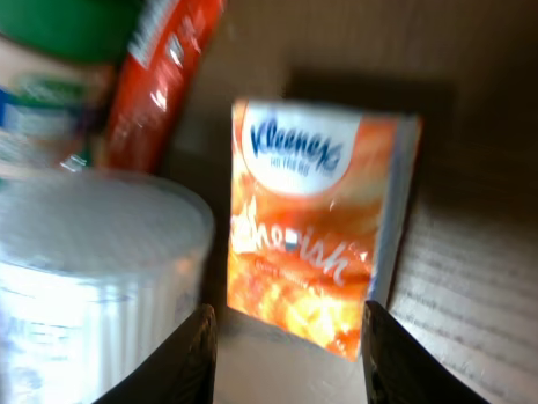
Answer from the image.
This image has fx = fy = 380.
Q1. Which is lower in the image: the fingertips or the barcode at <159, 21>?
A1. the fingertips

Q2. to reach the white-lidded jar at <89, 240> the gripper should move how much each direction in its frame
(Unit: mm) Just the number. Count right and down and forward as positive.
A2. -62, -9, 31

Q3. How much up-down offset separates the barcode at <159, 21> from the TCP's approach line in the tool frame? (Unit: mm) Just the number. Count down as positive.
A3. -74

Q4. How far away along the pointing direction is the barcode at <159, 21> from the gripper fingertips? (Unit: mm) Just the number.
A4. 88

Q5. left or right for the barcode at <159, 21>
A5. left

